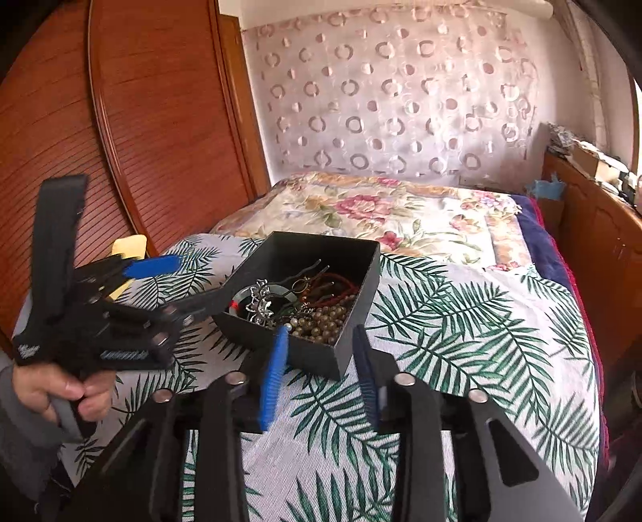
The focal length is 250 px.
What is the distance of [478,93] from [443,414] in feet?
6.701

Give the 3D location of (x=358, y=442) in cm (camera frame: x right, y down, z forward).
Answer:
(2.8, 12.6, 14.8)

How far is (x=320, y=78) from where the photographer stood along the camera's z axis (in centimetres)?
154.8

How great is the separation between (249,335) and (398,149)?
195.6 cm

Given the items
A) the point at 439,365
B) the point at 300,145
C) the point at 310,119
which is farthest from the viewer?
the point at 300,145

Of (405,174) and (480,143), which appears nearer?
(480,143)

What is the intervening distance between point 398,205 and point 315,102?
1.324 metres

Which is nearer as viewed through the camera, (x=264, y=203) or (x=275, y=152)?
(x=264, y=203)

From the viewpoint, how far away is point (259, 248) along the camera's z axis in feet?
0.871

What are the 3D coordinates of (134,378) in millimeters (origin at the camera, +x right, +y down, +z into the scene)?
(-216, 126, 208)

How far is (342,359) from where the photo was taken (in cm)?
17.9

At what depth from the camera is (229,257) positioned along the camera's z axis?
37.0cm

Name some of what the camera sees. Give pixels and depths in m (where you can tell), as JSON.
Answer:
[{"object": "floral quilt", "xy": [381, 213], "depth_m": 1.006}, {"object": "pale green jade bangle", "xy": [245, 295]}]

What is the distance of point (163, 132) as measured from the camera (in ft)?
2.460

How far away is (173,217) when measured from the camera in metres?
0.909

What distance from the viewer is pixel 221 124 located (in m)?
1.029

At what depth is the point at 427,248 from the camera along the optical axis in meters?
0.763

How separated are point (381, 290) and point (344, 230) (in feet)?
2.207
